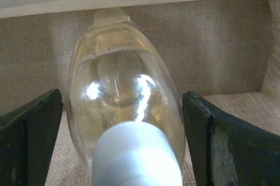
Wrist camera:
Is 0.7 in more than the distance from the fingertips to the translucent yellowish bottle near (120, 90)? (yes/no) No.
